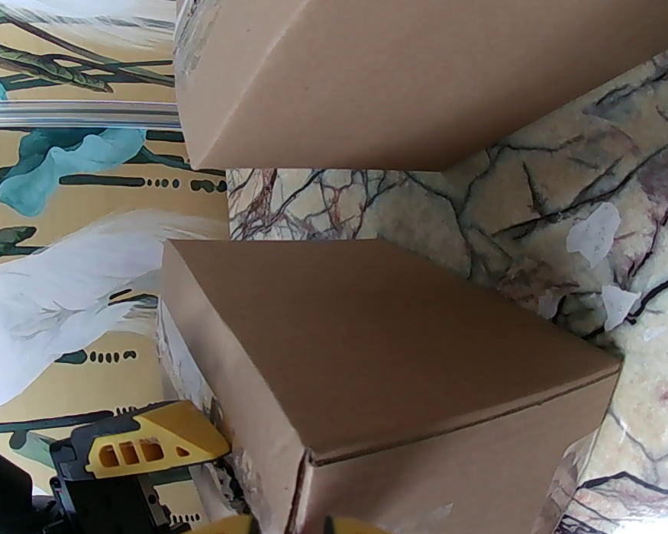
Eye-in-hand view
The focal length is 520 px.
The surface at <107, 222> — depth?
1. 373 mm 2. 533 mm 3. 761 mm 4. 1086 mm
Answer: 3
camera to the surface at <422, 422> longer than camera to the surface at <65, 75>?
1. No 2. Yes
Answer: 1
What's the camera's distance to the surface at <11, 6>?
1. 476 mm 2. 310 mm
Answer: 1
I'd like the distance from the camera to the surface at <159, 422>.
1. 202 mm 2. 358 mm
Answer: 1
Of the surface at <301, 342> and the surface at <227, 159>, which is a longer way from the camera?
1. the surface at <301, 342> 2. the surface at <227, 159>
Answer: 2
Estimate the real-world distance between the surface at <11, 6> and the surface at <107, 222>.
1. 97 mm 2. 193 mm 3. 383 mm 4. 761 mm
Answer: 3
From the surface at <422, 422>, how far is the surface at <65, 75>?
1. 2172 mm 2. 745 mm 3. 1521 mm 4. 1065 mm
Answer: 2
